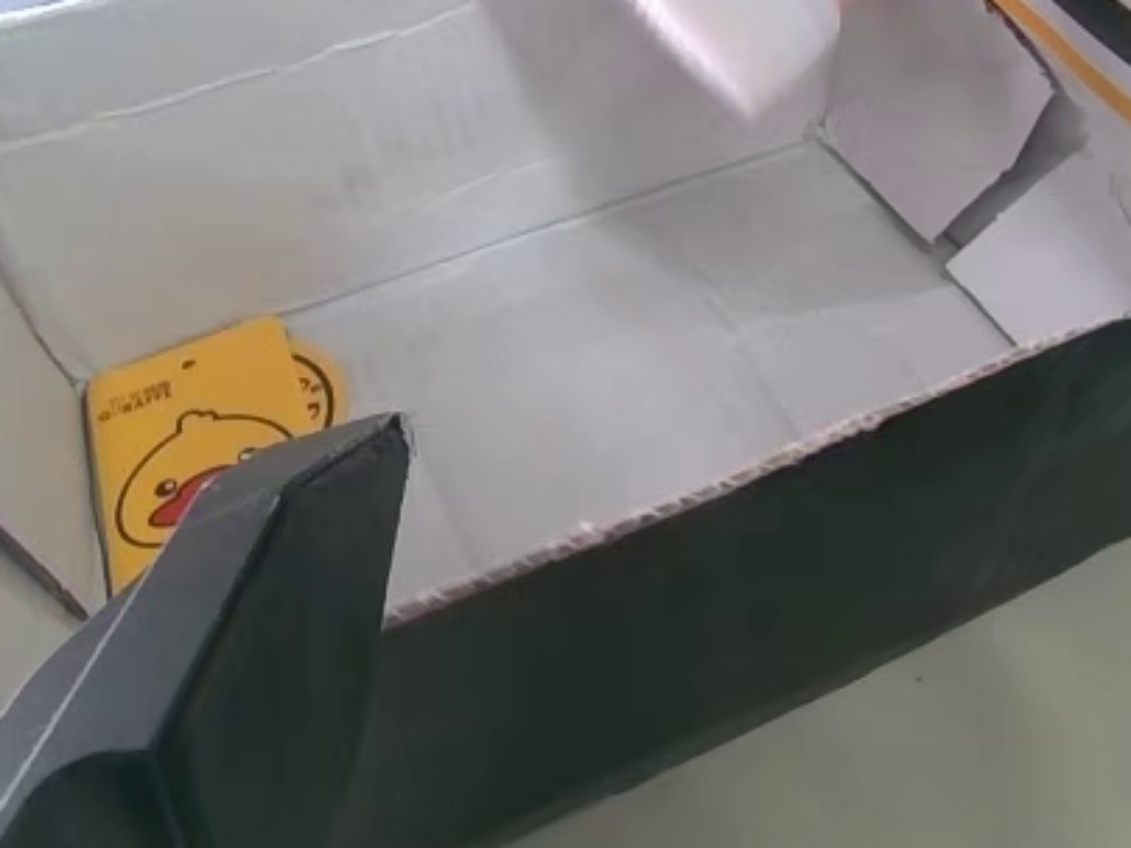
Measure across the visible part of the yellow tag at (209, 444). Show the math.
Actual size ≈ 3.9 cm
Edge pixels: (98, 485), (306, 410)
Size in pixels = √((306 - 98)² + (485 - 410)²) = 221 px
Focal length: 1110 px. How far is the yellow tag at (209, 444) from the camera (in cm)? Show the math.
Depth = focal length · actual size / size in pixels = 1110 · 3.9 / 221 = 19.6 cm
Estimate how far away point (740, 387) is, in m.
0.218
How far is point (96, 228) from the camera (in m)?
0.201
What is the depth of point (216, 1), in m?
0.190
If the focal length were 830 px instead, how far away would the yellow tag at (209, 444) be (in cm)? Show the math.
Depth = focal length · actual size / size in pixels = 830 · 3.9 / 221 = 14.6 cm
